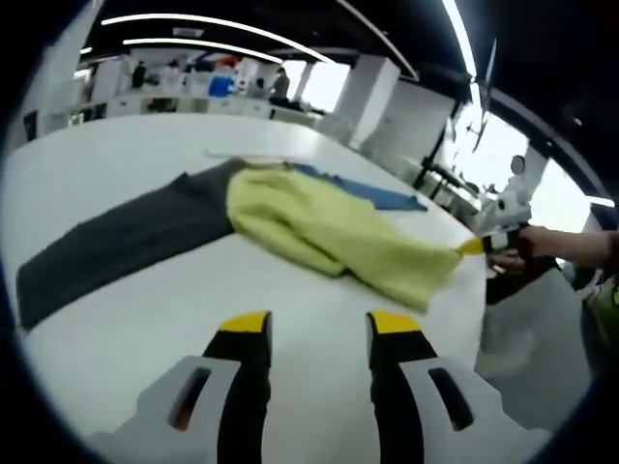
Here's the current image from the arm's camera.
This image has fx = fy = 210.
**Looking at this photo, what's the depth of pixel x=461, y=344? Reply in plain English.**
From the lens, pixel x=461, y=344 is about 0.186 metres away.

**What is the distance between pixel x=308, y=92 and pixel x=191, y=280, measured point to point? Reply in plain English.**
The distance from pixel x=308, y=92 to pixel x=191, y=280 is 6.071 metres.

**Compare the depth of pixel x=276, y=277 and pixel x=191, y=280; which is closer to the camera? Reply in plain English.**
Between pixel x=191, y=280 and pixel x=276, y=277, the nearer to the camera turns out to be pixel x=191, y=280.

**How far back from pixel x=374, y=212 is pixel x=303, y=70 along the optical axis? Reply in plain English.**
The front-to-back separation from pixel x=374, y=212 back to pixel x=303, y=70 is 4.419 metres.

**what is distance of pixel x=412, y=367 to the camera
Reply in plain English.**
The z-distance from the camera to pixel x=412, y=367 is 0.055 metres.

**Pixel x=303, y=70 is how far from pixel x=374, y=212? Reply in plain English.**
The straight-line distance between pixel x=374, y=212 and pixel x=303, y=70 is 6.472 metres.

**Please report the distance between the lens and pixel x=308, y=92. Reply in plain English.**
The distance from the camera to pixel x=308, y=92 is 4.853 metres.

